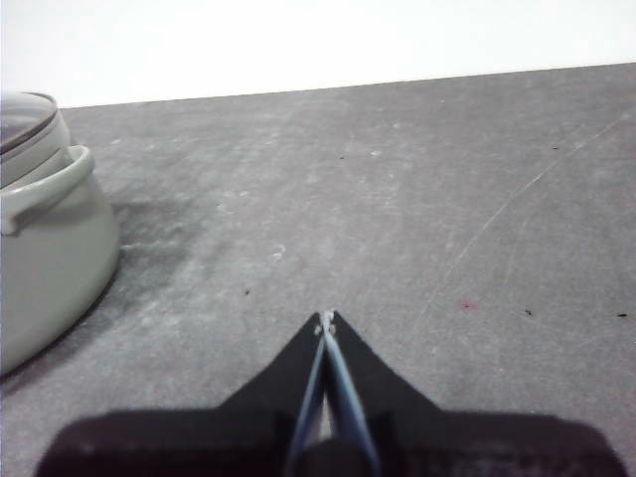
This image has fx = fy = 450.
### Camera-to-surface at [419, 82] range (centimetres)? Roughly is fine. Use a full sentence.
The photo places the surface at [419, 82] at a depth of 71 cm.

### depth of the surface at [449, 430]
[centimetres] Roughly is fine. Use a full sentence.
The surface at [449, 430] has a depth from the camera of 5 cm.

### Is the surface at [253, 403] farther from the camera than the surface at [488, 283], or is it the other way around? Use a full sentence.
In terms of distance to the camera, between the surface at [253, 403] and the surface at [488, 283] the larger belongs to the surface at [488, 283].

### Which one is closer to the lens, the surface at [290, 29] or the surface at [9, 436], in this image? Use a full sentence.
In this photo, of the surface at [290, 29] and the surface at [9, 436], the one closer to the camera is the surface at [9, 436].

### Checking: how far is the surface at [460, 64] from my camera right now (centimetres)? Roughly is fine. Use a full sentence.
The surface at [460, 64] lies at roughly 70 cm from the camera.

